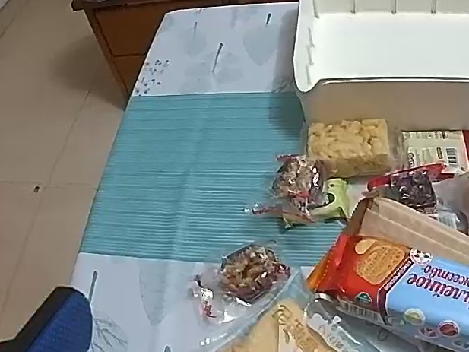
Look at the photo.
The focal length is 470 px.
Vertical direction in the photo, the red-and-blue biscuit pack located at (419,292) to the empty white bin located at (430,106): up.
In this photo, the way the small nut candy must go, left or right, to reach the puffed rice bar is right.
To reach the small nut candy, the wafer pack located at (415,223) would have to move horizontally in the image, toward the left.
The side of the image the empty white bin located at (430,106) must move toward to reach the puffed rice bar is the left.
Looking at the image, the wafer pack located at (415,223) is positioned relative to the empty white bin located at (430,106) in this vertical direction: down.
